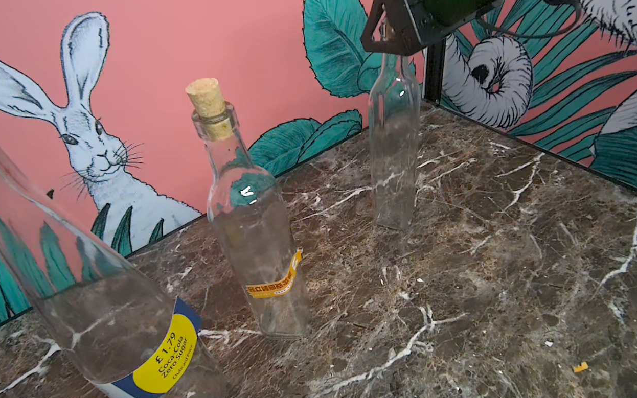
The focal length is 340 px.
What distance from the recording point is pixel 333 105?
27.60 inches

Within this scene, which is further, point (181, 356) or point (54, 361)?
point (54, 361)

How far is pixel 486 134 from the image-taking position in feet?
2.122

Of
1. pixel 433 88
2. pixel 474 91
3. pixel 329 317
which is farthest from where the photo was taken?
pixel 433 88

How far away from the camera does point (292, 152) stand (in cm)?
68.9

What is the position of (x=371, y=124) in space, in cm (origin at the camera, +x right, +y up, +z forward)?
(6.6, 8.5, 42.2)

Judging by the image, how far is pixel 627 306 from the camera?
0.352 meters

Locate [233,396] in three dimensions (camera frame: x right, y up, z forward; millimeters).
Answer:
(-88, -196, 364)

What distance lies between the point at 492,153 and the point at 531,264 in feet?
0.808

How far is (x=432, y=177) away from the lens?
579 millimetres

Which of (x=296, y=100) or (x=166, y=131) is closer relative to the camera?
(x=166, y=131)

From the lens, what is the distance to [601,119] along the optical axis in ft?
1.805

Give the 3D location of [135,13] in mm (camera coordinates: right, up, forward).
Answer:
(-219, 211, 472)

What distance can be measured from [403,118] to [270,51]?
0.289 m

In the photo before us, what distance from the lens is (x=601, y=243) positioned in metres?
0.420

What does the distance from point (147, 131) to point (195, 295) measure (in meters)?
0.230

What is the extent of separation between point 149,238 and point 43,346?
18.9 cm

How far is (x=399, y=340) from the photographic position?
374 millimetres

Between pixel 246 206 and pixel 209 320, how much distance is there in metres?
0.219

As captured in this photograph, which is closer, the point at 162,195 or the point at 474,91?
the point at 162,195

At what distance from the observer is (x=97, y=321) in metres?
0.242

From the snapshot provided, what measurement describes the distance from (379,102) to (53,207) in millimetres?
305

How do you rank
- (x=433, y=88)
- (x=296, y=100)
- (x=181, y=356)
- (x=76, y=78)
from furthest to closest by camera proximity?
1. (x=433, y=88)
2. (x=296, y=100)
3. (x=76, y=78)
4. (x=181, y=356)
